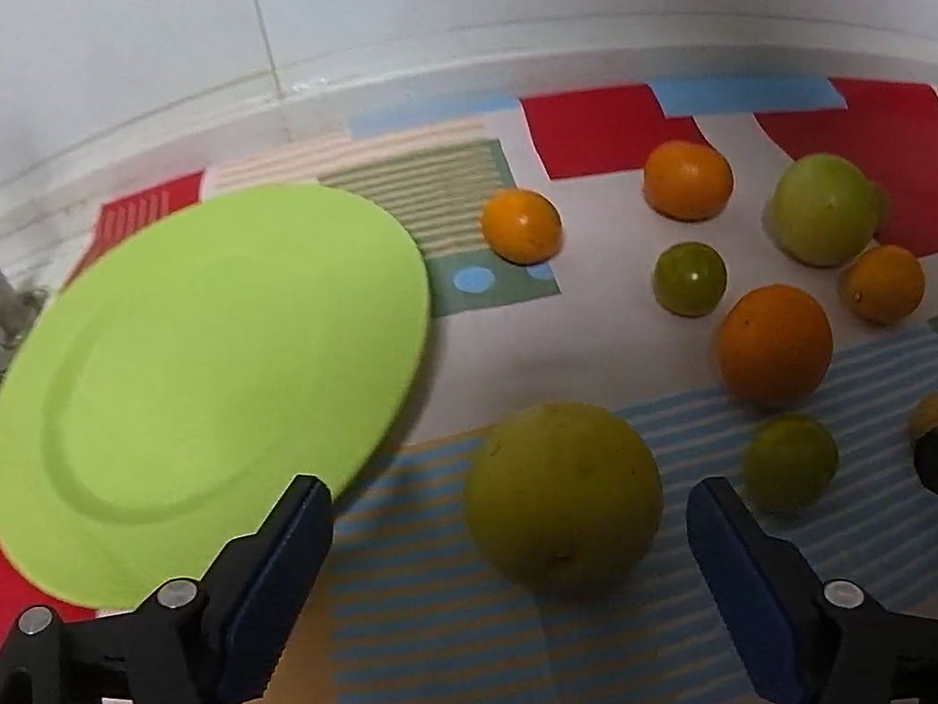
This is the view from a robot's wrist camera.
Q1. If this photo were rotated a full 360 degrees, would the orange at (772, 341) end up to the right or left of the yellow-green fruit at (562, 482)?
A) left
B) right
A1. B)

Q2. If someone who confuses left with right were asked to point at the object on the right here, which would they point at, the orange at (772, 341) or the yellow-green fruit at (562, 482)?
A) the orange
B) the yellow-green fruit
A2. B)

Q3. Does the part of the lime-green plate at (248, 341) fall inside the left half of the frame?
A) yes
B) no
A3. A)

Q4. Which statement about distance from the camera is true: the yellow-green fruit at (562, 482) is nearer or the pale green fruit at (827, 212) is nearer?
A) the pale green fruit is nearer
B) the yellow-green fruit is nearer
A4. B)

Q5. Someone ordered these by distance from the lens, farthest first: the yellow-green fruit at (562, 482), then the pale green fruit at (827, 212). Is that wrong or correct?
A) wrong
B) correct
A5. A)

